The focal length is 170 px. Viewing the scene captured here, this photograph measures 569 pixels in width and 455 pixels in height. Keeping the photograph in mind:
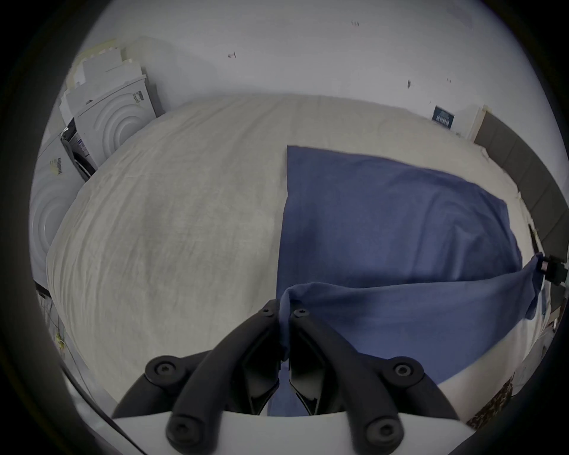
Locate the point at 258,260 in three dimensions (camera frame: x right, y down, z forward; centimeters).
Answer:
(-2.8, 3.5, 17.3)

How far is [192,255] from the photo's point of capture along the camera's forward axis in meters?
0.18

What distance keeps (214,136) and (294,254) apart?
359 millimetres

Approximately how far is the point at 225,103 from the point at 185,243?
72.1 cm

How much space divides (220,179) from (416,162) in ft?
1.32

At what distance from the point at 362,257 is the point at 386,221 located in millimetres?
68

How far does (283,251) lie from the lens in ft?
0.58

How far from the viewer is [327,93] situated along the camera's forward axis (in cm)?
70.4

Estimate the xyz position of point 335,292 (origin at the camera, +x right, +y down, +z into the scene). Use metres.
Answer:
(0.045, 0.057, 0.137)

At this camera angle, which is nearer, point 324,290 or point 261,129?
point 324,290

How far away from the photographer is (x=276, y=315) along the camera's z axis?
0.283 feet

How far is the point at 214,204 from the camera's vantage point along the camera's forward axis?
0.719ft

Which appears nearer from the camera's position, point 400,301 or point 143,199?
point 400,301

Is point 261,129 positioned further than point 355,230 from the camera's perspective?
Yes

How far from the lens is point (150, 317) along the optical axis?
13.3 cm

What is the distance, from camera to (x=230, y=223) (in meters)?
0.20

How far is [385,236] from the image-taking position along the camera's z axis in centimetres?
18.3

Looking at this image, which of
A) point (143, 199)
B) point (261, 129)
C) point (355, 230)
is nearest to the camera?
point (355, 230)

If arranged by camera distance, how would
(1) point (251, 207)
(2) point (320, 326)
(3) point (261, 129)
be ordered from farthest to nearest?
(3) point (261, 129), (1) point (251, 207), (2) point (320, 326)

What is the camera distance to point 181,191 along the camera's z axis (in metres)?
0.24

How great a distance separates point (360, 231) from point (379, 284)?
0.219 feet

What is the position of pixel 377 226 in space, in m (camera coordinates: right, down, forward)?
(0.116, -0.002, 0.191)

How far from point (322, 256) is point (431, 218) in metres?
0.20
